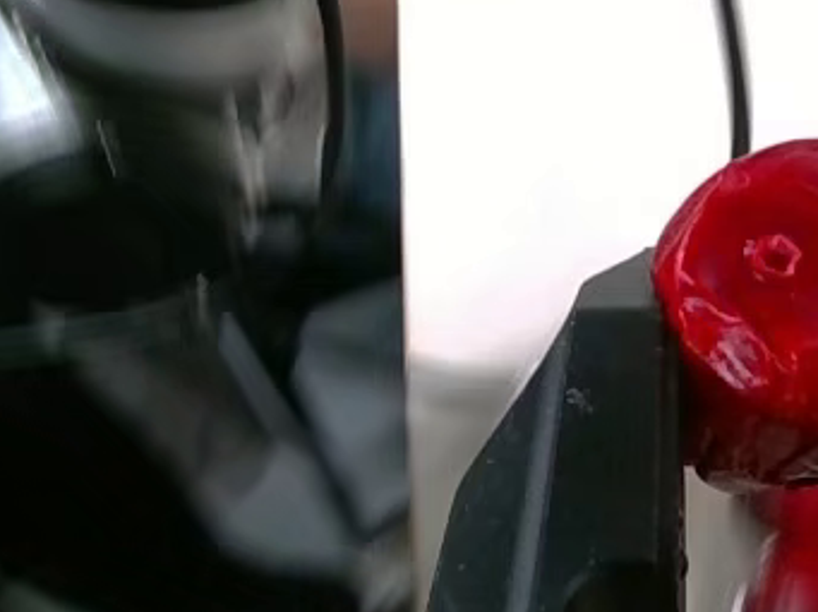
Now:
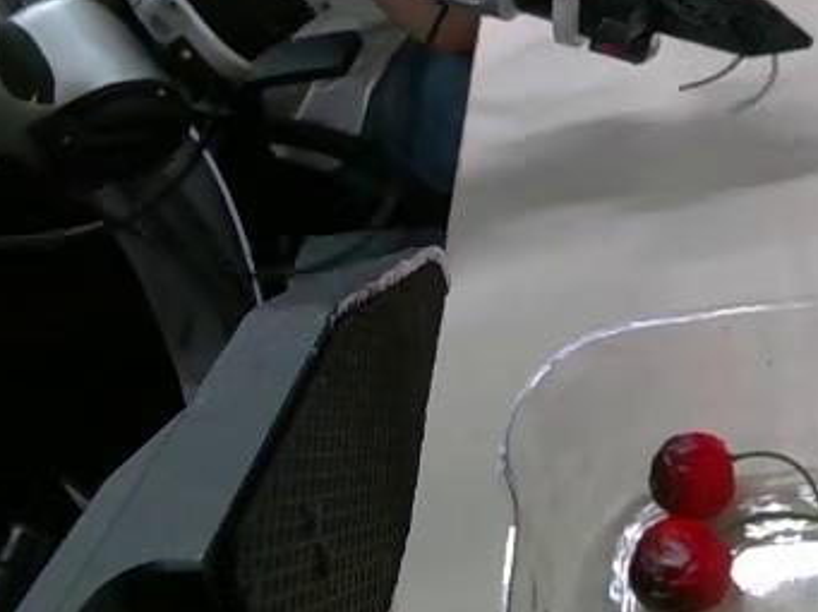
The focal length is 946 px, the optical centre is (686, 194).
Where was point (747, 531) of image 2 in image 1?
out of view
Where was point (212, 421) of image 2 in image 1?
on the gripper
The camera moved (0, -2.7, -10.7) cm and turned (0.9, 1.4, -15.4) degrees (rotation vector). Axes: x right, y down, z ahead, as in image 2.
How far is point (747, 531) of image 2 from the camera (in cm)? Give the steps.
In image 1: out of view, so can't triangulate
Depth ≈ 32.4 cm
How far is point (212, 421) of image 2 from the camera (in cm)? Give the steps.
In image 1: it moves with the camera, so can't triangulate
Depth ≈ 6.4 cm
